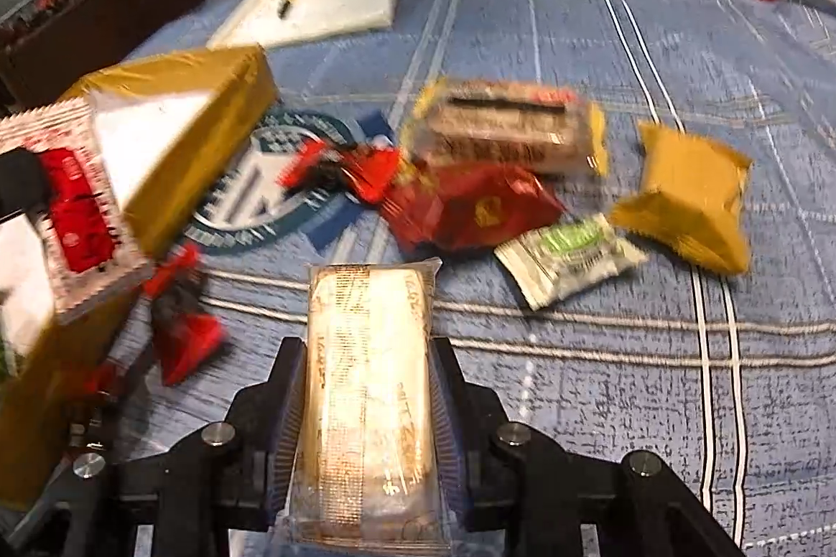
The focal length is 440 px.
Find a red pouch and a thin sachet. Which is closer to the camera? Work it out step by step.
Red pouch: at (472, 204), depth ≈ 15.7 cm
Thin sachet: at (73, 211), depth ≈ 11.8 cm
Comparison: 11.8 < 15.7
Closer: thin sachet
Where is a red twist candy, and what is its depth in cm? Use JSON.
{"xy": [342, 171], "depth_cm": 21.0}
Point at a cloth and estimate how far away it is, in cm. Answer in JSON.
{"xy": [730, 398], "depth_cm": 11.2}
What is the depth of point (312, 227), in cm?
21.0
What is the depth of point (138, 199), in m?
0.20
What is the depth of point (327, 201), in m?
0.22
